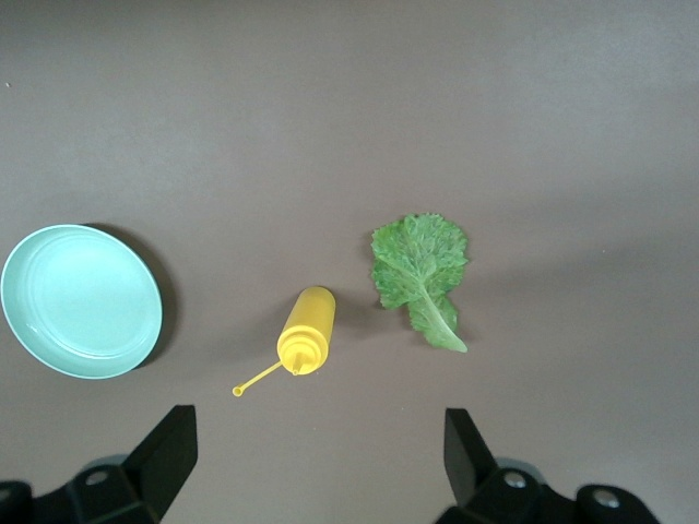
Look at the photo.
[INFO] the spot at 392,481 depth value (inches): 22.9
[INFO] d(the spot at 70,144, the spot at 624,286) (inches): 26.8
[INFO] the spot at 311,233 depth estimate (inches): 19.9
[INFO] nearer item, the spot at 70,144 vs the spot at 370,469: spot at 70,144
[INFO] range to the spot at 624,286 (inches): 19.9
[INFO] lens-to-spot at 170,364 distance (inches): 21.8
